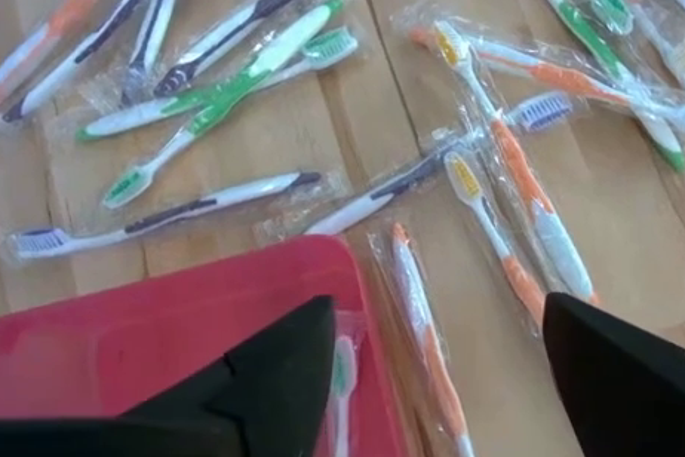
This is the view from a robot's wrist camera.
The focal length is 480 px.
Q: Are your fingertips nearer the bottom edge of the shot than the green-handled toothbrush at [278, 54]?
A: Yes.
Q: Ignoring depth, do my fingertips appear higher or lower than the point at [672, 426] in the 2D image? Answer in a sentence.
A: In the 2D image, the fingertips appear higher than the point at [672, 426].
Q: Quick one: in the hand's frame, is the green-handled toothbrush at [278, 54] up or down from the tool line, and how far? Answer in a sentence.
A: The up/down offset of the green-handled toothbrush at [278, 54] from the tool axis, in the gripper's own frame, is 0.057 metres up.
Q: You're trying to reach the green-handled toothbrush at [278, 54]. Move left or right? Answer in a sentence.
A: The green-handled toothbrush at [278, 54] is positioned to the gripper's left.
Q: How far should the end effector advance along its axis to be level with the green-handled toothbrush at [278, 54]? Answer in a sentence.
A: The approach depth from the fingertips to the green-handled toothbrush at [278, 54] is about 0.206 metres.
